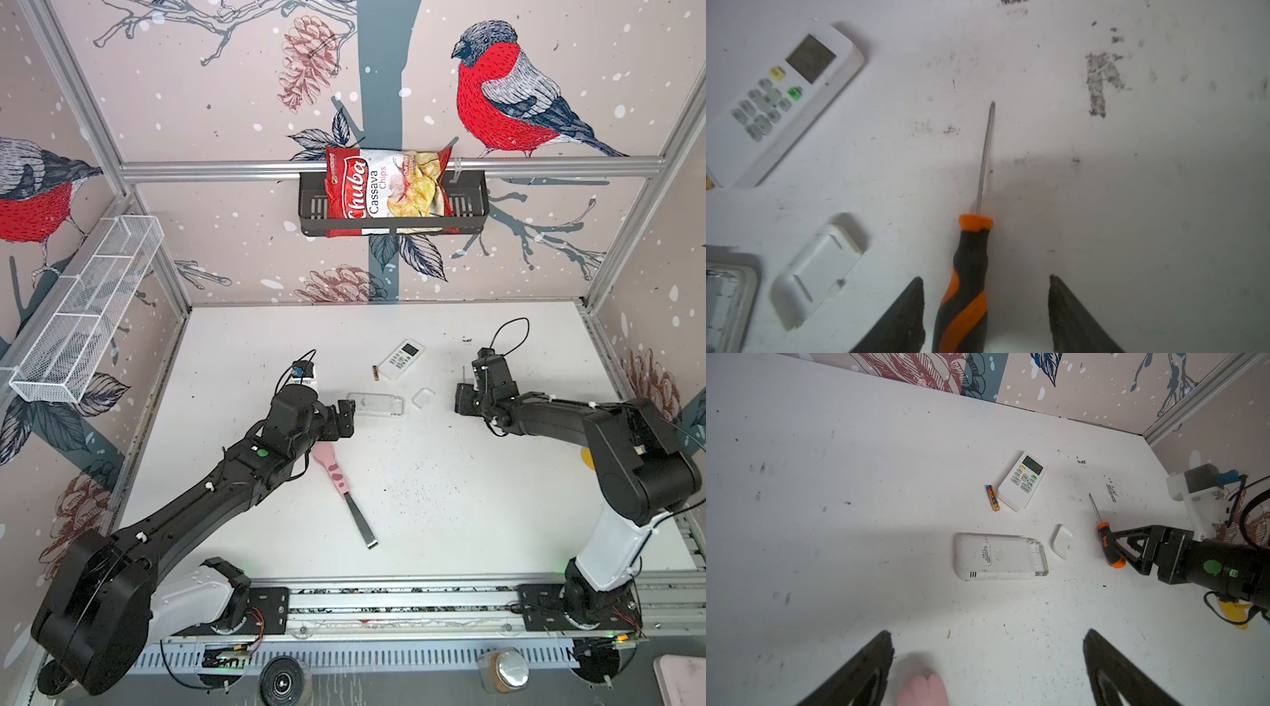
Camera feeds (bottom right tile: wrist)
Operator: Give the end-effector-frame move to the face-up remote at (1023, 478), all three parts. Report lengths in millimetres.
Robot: Go 69 mm right, 1 mm up and 281 mm forward.
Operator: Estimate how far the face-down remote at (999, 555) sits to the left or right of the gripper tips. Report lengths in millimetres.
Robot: Close to 19 mm right.
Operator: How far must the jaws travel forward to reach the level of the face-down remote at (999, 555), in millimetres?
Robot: 156 mm along the approach axis.
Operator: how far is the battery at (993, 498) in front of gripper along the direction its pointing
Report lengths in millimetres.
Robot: The battery at (993, 498): 239 mm.
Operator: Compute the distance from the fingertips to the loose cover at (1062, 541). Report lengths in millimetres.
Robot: Close to 270 mm.
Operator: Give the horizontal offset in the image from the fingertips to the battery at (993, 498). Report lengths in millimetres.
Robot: About 13 mm right, I think.
